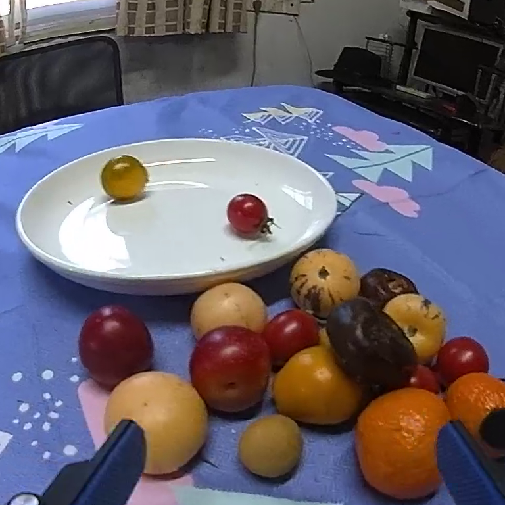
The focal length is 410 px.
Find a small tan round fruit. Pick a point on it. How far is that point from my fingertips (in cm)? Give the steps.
Where the fingertips would meet: pixel (288, 417), depth ~ 13.1 cm
Small tan round fruit: pixel (271, 445), depth ~ 15.7 cm
Ahead = object depth - fingertip depth = 15.7 - 13.1 = 2.6 cm
Right of the fingertips ~ -0.7 cm
Down from the fingertips ~ 1.9 cm
Straight-line distance = sqrt(ahead**2 + right**2 + down**2) = sqrt(2.6**2 + (-0.7)**2 + 1.9**2) = 3.3 cm
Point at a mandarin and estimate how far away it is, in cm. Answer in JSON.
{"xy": [398, 444], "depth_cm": 14.3}
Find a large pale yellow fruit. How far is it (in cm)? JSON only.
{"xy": [156, 424], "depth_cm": 15.1}
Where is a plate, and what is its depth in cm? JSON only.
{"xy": [185, 279], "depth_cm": 21.0}
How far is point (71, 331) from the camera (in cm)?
21.7
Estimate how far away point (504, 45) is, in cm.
114.7
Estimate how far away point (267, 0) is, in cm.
125.1
